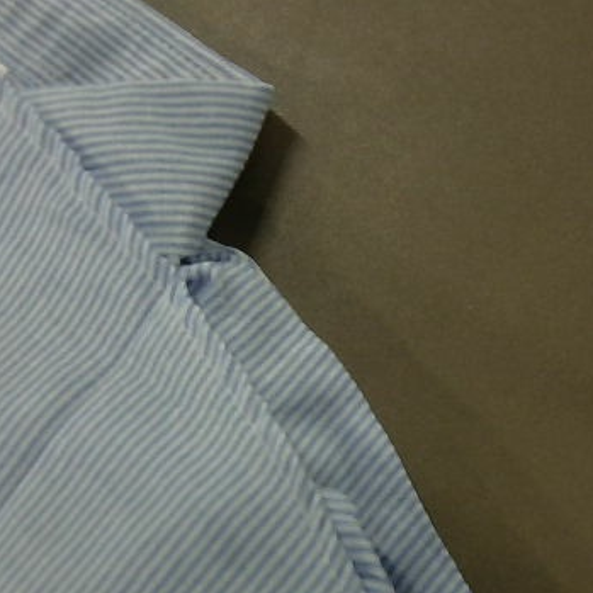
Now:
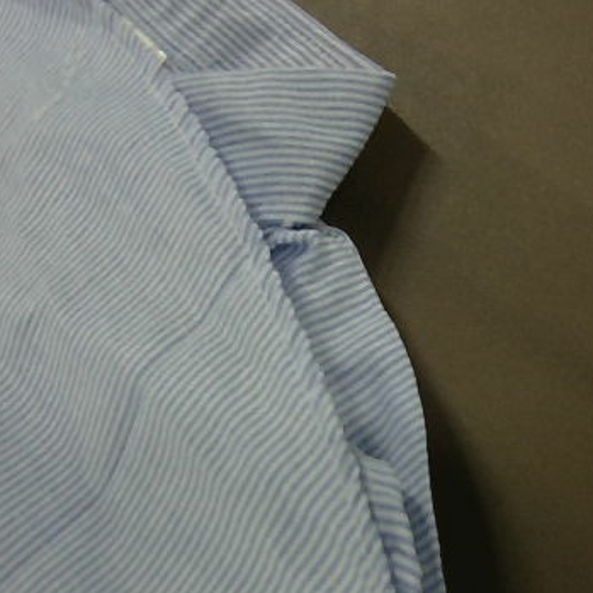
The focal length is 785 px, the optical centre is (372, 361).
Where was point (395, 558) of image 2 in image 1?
moved
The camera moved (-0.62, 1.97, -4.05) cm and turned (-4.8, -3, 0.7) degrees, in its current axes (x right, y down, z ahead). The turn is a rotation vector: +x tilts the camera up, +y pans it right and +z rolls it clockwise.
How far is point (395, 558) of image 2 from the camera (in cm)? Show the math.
Same point in image 1: it moved, so can't triangulate
Depth by eye ≈ 17.5 cm
